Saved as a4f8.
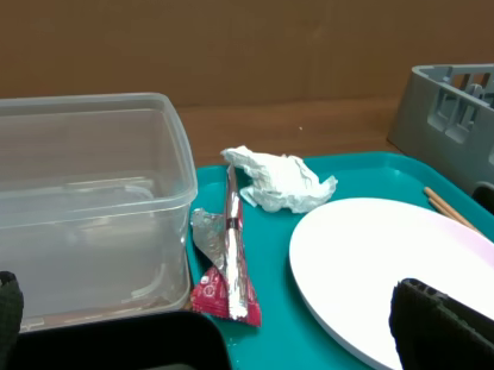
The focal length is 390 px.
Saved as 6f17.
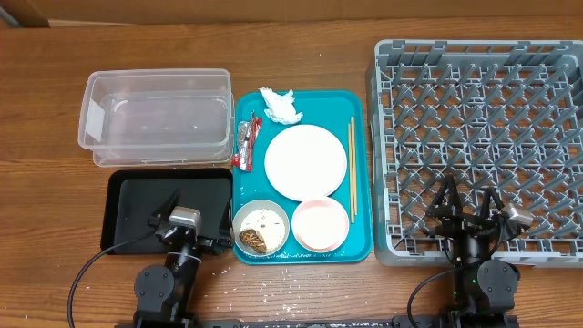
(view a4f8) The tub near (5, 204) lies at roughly 379 mm from the camera.
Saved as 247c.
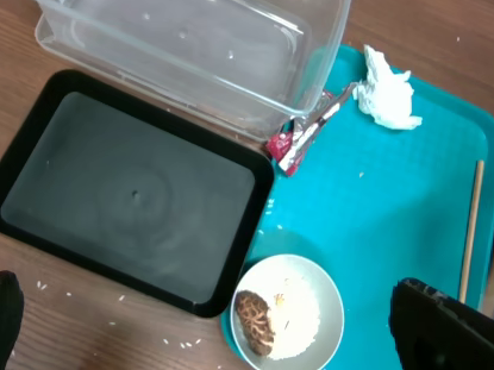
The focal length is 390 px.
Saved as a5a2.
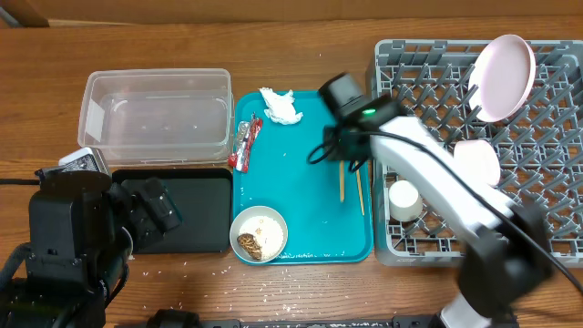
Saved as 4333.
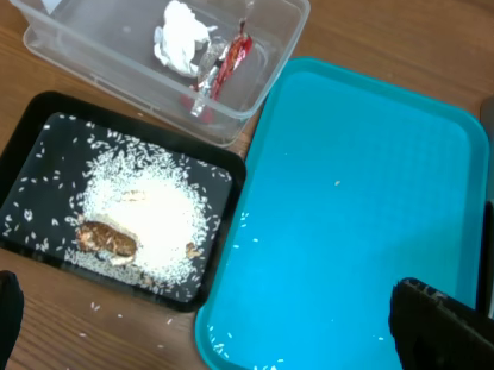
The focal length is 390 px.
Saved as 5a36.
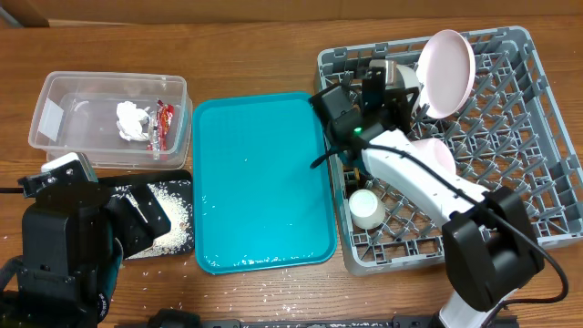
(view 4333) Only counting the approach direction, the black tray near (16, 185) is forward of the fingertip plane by 318 mm.
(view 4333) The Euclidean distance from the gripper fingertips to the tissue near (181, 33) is 442 mm.
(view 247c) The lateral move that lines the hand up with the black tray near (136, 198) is 80 mm to the left.
